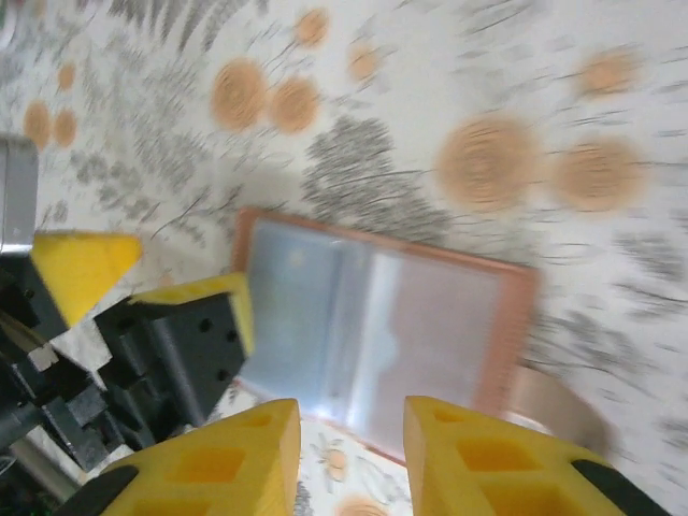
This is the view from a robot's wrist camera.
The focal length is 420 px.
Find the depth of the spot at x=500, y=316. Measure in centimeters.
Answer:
I'd say 18.0 cm.
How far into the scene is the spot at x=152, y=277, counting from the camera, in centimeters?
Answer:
28.4 cm.
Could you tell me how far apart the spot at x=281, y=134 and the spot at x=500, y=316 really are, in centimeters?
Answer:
Somewhere around 14.5 cm.
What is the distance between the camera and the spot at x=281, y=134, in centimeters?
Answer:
That's 22.8 cm.
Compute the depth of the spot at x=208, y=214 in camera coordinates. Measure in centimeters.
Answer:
Around 25.7 cm.
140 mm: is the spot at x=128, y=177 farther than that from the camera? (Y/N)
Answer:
Y
